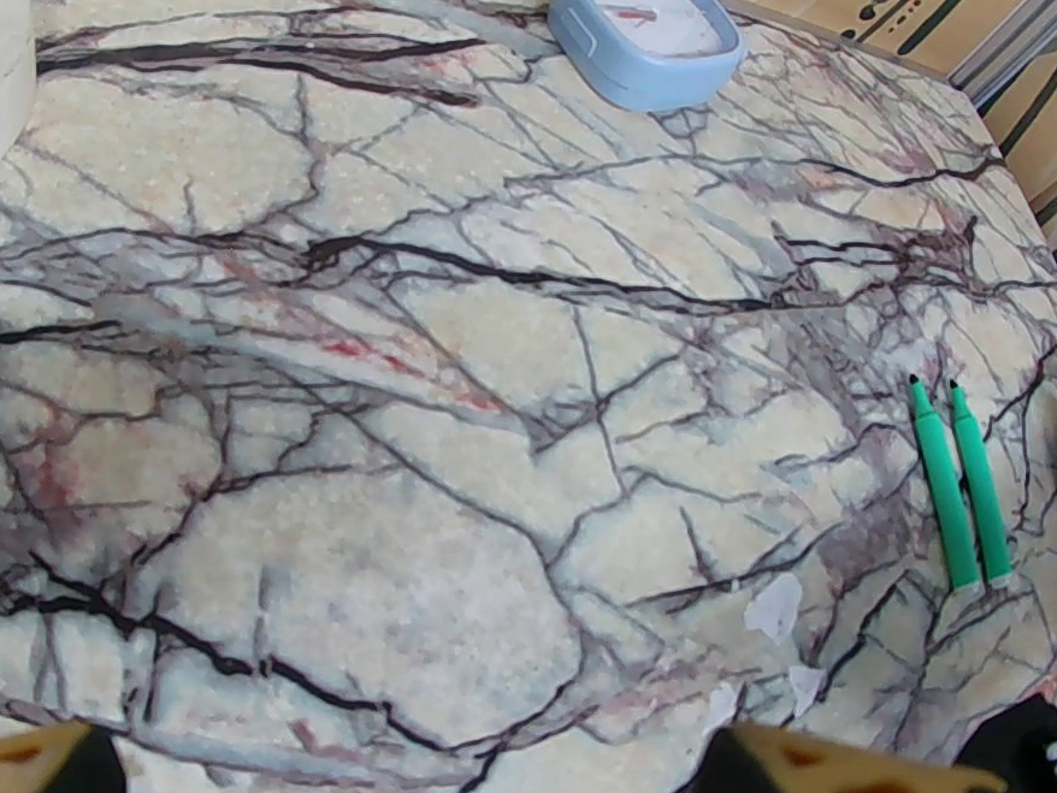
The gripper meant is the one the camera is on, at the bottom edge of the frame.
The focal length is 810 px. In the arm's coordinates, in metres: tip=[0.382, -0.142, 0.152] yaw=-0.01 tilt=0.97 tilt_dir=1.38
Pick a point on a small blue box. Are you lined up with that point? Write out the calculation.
Small blue box: pixel (647, 36)
Spot straight below the gripper: (247, 750)
Error right in the image ≈ 0.165 m
Error up in the image ≈ 0.315 m
Image right, in the arm's axes = (cos(yaw), sin(yaw)) = (cos(-0.01), sin(-0.01)) = (1.000, -0.010)
Image up, in the arm's axes = (-sin(yaw), cos(yaw)) = (0.010, 1.000)
Move = error right × image right + error up × image up = 0.165 × (1.000, -0.010) + 0.315 × (0.010, 1.000) = (0.168, 0.313) m
New position = tip + move = (0.382, -0.142) + (0.168, 0.313) = (0.550, 0.171) m
Distance to move = √(0.168² + 0.313²) = 0.355 m
Lined up (within 0.02 m)? 0.355 ≥ 0.02, so no
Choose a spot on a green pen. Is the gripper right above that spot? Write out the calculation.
Green pen: pixel (931, 430)
Spot straight below the gripper: (247, 750)
Error right in the image ≈ 0.332 m
Error up in the image ≈ 0.130 m
Image right, in the arm's axes = (cos(yaw), sin(yaw)) = (cos(-0.01), sin(-0.01)) = (1.000, -0.010)
Image up, in the arm's axes = (-sin(yaw), cos(yaw)) = (0.010, 1.000)
Move = error right × image right + error up × image up = 0.332 × (1.000, -0.010) + 0.130 × (0.010, 1.000) = (0.333, 0.127) m
New position = tip + move = (0.382, -0.142) + (0.333, 0.127) = (0.715, -0.015) m
Distance to move = √(0.333² + 0.127²) = 0.356 m
Lined up (within 0.02 m)? 0.356 ≥ 0.02, so no
